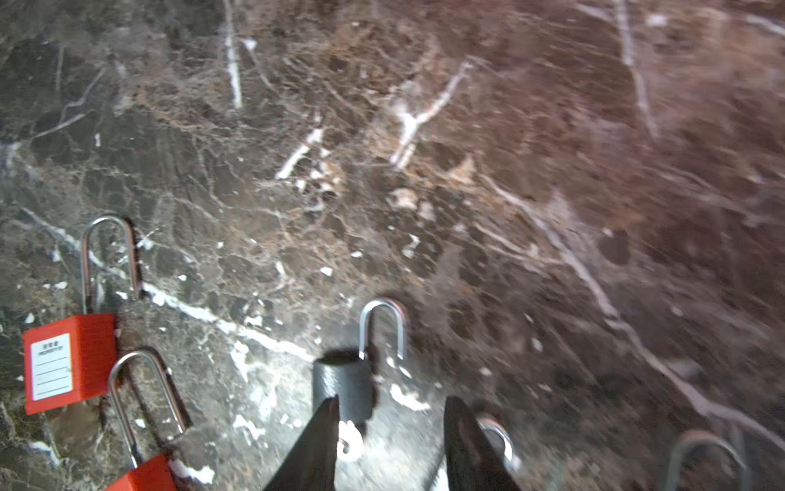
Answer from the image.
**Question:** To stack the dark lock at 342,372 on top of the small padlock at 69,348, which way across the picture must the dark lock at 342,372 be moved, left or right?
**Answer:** Left.

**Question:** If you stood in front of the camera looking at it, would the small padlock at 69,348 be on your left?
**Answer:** No.

